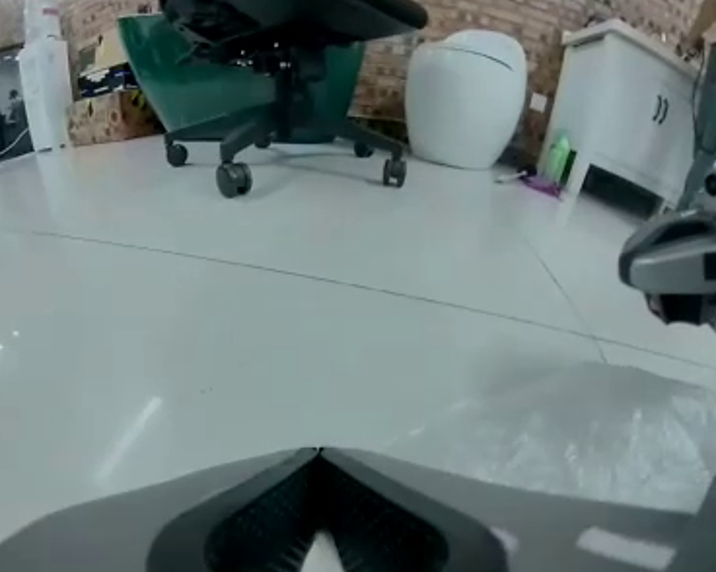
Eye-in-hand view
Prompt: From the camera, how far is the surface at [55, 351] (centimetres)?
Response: 17.1 centimetres

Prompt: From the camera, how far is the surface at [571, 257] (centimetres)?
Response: 48.4 centimetres

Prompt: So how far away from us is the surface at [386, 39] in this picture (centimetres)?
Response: 136.2 centimetres

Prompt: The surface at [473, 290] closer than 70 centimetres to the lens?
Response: Yes

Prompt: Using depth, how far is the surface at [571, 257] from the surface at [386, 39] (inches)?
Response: 61.7 inches

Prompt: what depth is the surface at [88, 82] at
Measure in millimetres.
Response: 1174 millimetres

